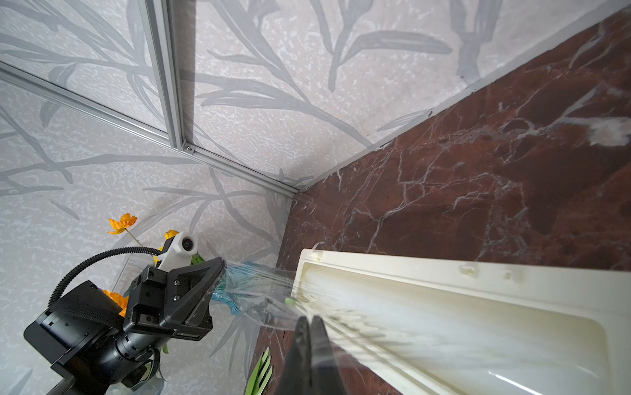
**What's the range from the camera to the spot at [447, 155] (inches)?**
10.9 in

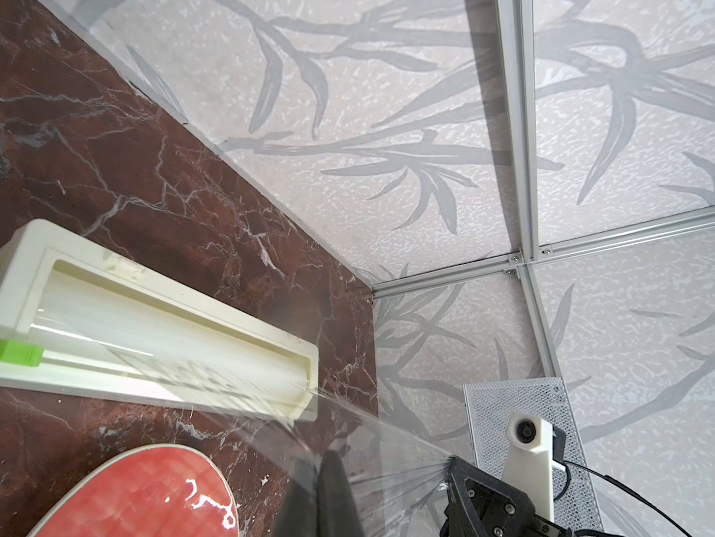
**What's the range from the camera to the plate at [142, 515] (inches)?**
10.5 in

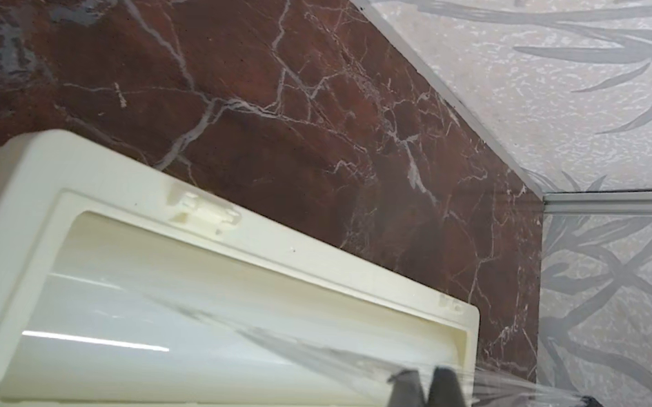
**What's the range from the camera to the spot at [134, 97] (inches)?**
10.4 in

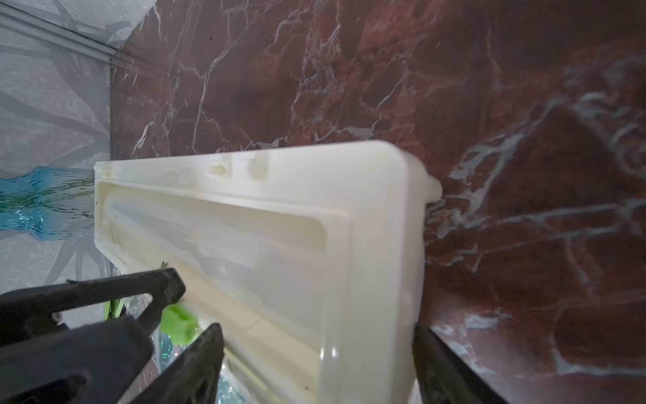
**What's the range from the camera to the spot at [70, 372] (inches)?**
2.5 in

